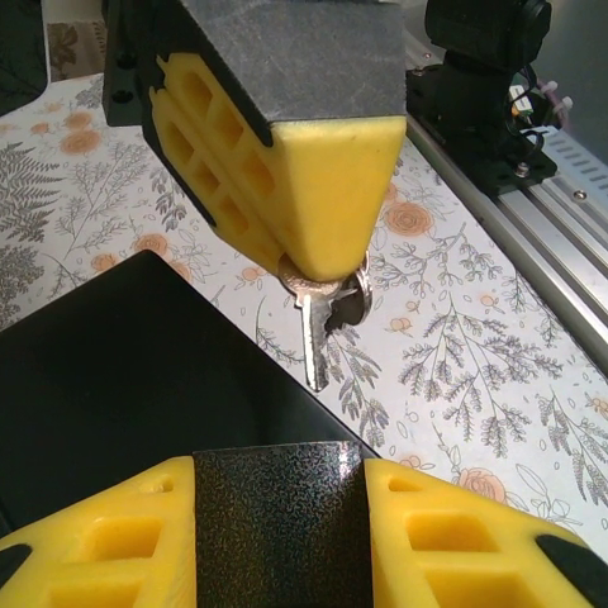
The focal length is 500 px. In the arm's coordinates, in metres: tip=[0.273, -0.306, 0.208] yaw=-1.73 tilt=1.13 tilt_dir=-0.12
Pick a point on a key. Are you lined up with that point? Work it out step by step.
Key: at (316, 340)
Where the gripper would land if lowered vertically: (282, 485)
Offset right in the picture ≈ 0.008 m
Offset up in the picture ≈ 0.033 m
Picture right, in the arm's axes = (cos(yaw), sin(yaw)) = (cos(-1.73), sin(-1.73)) = (-0.159, -0.987)
Picture up, in the arm's axes = (-sin(yaw), cos(yaw)) = (0.987, -0.159)
Move = offset right * picture right + offset up * picture up = 0.008 * (-0.159, -0.987) + 0.033 * (0.987, -0.159) = (0.031, -0.013) m
Goal = tip + move = (0.273, -0.306) + (0.031, -0.013) = (0.304, -0.319) m
Length of the move = sqrt(0.031^2 + (-0.013)^2) = 0.034 m
Lined up (within 0.02 m)? 0.034 >= 0.02, so no
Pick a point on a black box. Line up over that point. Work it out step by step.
Black box: at (80, 381)
Where the gripper would land if lowered vertically: (282, 485)
Offset right in the picture ≈ -0.051 m
Offset up in the picture ≈ 0.030 m
Picture right, in the arm's axes = (cos(yaw), sin(yaw)) = (cos(-1.73), sin(-1.73)) = (-0.159, -0.987)
Picture up, in the arm's axes = (-sin(yaw), cos(yaw)) = (0.987, -0.159)
Move = offset right * picture right + offset up * picture up = -0.051 * (-0.159, -0.987) + 0.030 * (0.987, -0.159) = (0.038, 0.046) m
Goal = tip + move = (0.273, -0.306) + (0.038, 0.046) = (0.311, -0.260) m
Length of the move = sqrt(0.038^2 + 0.046^2) = 0.060 m
Lined up before moving (within 0.02 m)? 0.060 >= 0.02, so no
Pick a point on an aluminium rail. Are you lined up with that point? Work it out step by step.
Aluminium rail: at (573, 253)
Where the gripper would land if lowered vertically: (282, 485)
Offset right in the picture ≈ 0.213 m
Offset up in the picture ≈ 0.234 m
Picture right, in the arm's axes = (cos(yaw), sin(yaw)) = (cos(-1.73), sin(-1.73)) = (-0.159, -0.987)
Picture up, in the arm's axes = (-sin(yaw), cos(yaw)) = (0.987, -0.159)
Move = offset right * picture right + offset up * picture up = 0.213 * (-0.159, -0.987) + 0.234 * (0.987, -0.159) = (0.197, -0.247) m
Goal = tip + move = (0.273, -0.306) + (0.197, -0.247) = (0.470, -0.553) m
Length of the move = sqrt(0.197^2 + (-0.247)^2) = 0.316 m
Lined up (within 0.02 m)? 0.316 >= 0.02, so no
